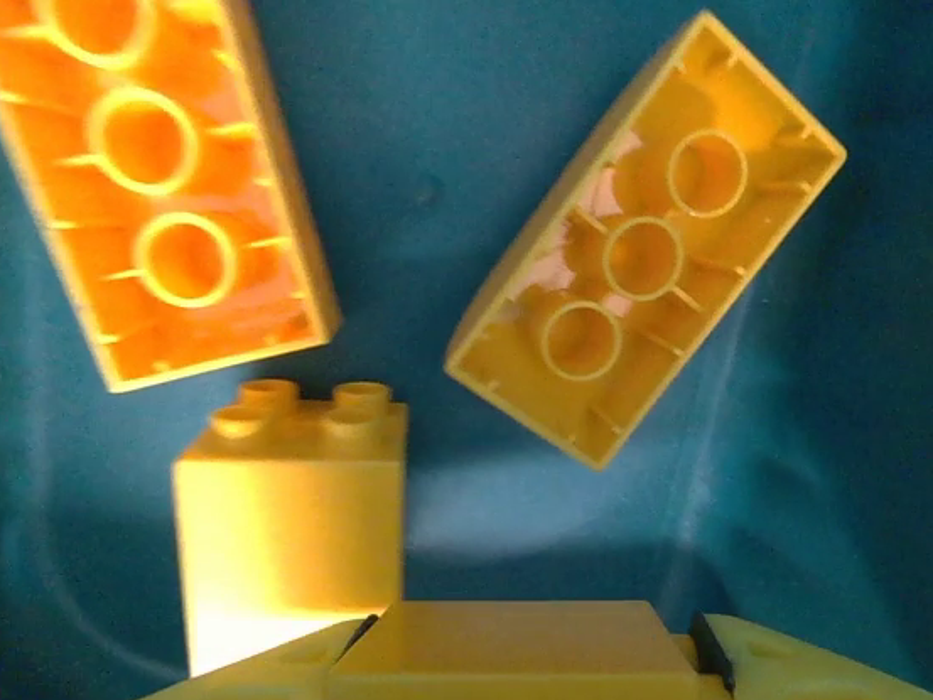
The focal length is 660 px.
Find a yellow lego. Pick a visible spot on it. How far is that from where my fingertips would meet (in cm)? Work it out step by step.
Where the fingertips would meet: pixel (533, 656), depth ≈ 9.3 cm
Yellow lego: pixel (707, 161), depth ≈ 10.7 cm
Ahead = object depth - fingertip depth = 10.7 - 9.3 = 1.4 cm
Right of the fingertips ≈ 2.9 cm
Down from the fingertips ≈ -7.5 cm
Straight-line distance = sqrt(ahead^2 + right^2 + down^2) = sqrt(1.4^2 + 2.9^2 + (-7.5)^2) = 8.2 cm
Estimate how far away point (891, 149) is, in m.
0.107
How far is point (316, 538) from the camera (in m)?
0.097
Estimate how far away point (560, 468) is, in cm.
13.4
